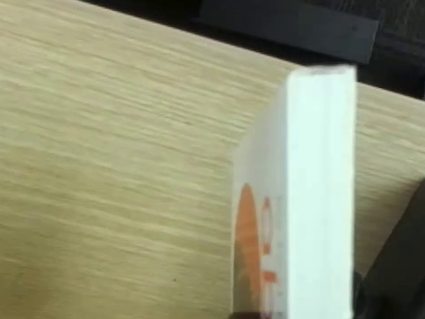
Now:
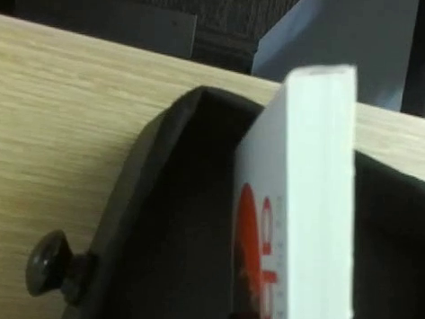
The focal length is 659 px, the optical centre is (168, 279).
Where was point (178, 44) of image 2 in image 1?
[356, 50]
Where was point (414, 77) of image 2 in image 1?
out of view
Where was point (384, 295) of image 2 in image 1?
out of view
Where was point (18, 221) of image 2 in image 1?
hidden
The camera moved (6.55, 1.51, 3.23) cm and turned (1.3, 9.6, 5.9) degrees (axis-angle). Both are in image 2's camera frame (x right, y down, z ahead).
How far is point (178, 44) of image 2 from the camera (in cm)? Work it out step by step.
In image 1: (356, 50)
Lens distortion: small
Corrected for the turn = (356, 50) rotated by (-1.3, -9.6, -5.9) degrees = (218, 61)
Parallax in x = 218 - 178 = 40 px
Pixels from centre = 218 - 168 = 50 px
Depth = (focal length · move right - pixels from centre · move ahead) / parallax = (659 · 6.55 - 50 · 3.23) / 40 = (4316.45 - 161.5) / 40 = 4154.95 / 40 = 103.9 cm
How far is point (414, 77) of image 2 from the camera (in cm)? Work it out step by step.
In image 1: out of view, so can't triangulate
Estimated depth ≈ 57.6 cm
